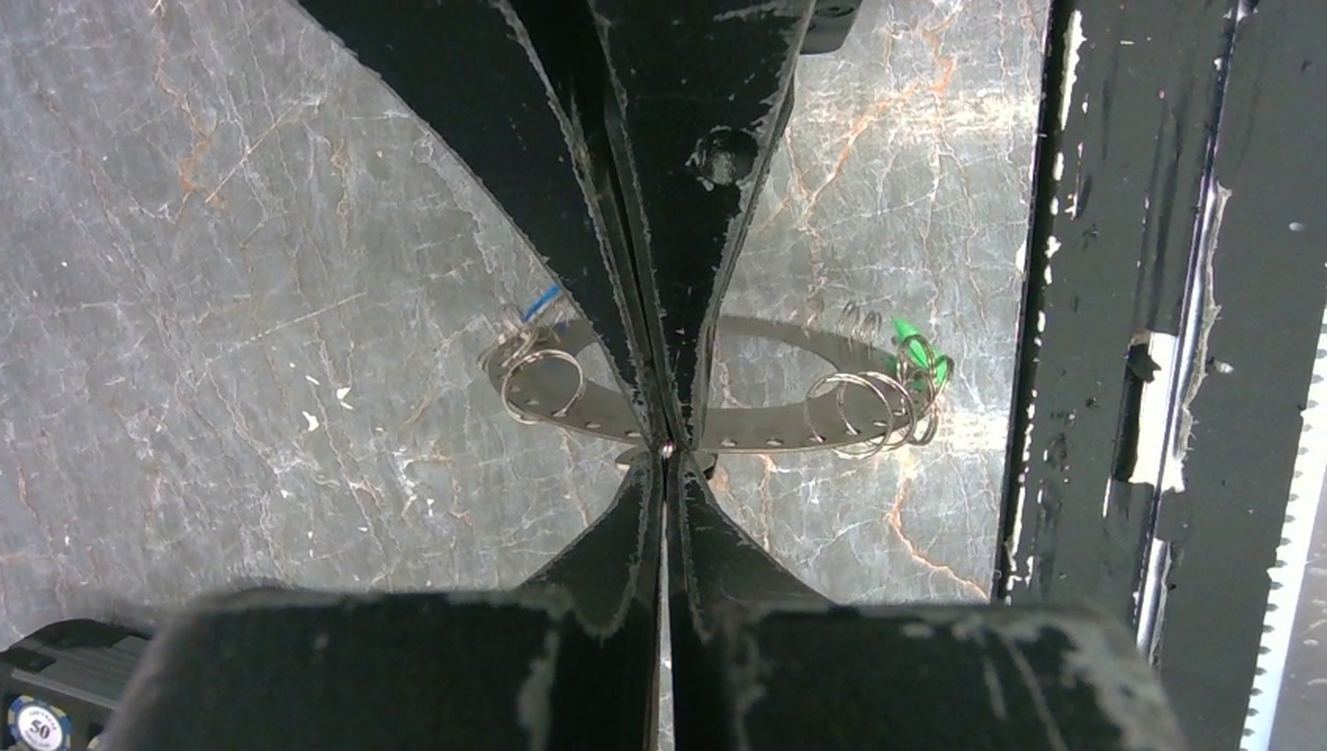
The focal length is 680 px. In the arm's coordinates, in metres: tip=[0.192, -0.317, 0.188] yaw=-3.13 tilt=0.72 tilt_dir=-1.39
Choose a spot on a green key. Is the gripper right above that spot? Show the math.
Green key: pixel (916, 348)
Where the gripper would land: (724, 353)
Offset right in the picture ≈ 0.088 m
Offset up in the picture ≈ 0.003 m
Picture right, in the arm's axes = (cos(yaw), sin(yaw)) = (cos(-3.13), sin(-3.13)) = (-1.000, -0.012)
Picture up, in the arm's axes = (-sin(yaw), cos(yaw)) = (0.012, -1.000)
Move = offset right × picture right + offset up × picture up = 0.088 × (-1.000, -0.012) + 0.003 × (0.012, -1.000) = (-0.088, -0.004) m
Target = tip + move = (0.192, -0.317) + (-0.088, -0.004) = (0.104, -0.321) m
Length of the move = √((-0.088)² + (-0.004)²) = 0.088 m
Lined up (within 0.02 m)? 0.088 ≥ 0.02, so no
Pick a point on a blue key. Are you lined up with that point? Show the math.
Blue key: pixel (542, 301)
Where the gripper would land: (724, 353)
Offset right in the picture ≈ -0.088 m
Offset up in the picture ≈ 0.025 m
Picture right, in the arm's axes = (cos(yaw), sin(yaw)) = (cos(-3.13), sin(-3.13)) = (-1.000, -0.012)
Picture up, in the arm's axes = (-sin(yaw), cos(yaw)) = (0.012, -1.000)
Move = offset right × picture right + offset up × picture up = -0.088 × (-1.000, -0.012) + 0.025 × (0.012, -1.000) = (0.088, -0.024) m
Target = tip + move = (0.192, -0.317) + (0.088, -0.024) = (0.280, -0.341) m
Length of the move = √(0.088² + (-0.024)²) = 0.091 m
Lined up (within 0.02 m)? 0.091 ≥ 0.02, so no
